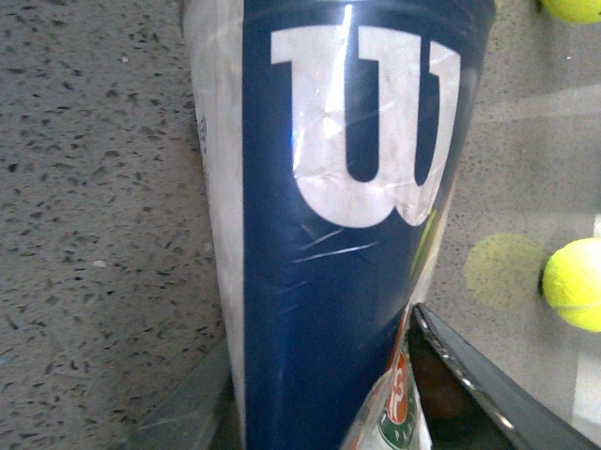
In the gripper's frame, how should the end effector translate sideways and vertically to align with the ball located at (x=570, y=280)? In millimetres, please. right 180, then down 91
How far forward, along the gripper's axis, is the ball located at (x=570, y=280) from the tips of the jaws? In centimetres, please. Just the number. 13.1
